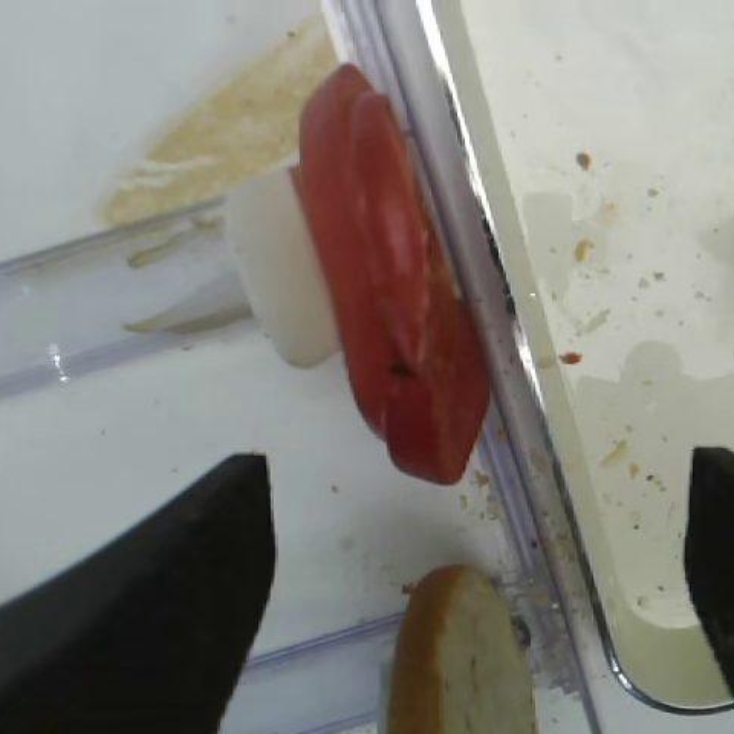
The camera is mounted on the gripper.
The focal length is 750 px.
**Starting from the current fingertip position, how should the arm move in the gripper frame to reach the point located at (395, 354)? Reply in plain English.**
Seen from the gripper's frame, the fingertips reach the point located at (395, 354) by moving 1.7 centimetres left, 1.2 centimetres up and 3.4 centimetres forward.

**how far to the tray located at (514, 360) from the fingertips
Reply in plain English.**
Distance from the fingertips to the tray located at (514, 360): 9.2 centimetres.

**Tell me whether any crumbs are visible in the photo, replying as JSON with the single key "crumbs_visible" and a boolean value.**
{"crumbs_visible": true}

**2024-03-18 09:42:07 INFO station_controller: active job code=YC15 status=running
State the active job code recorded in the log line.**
YC15

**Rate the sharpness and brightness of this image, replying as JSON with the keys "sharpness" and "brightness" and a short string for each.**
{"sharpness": "somewhat soft", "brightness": "bright"}

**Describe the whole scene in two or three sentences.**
A close view from above shows a white surface with clear plastic strips, crossed by a long rail beside a pale, metal-rimmed tray scattered with crumbs. Red, glossy pieces lie against the rail next to a white rounded piece, and a bread-like item with a brown crust is partly visible at the bottom. Dark gripper fingers reach in from the left and right edges, and there is a brownish stain near the top.

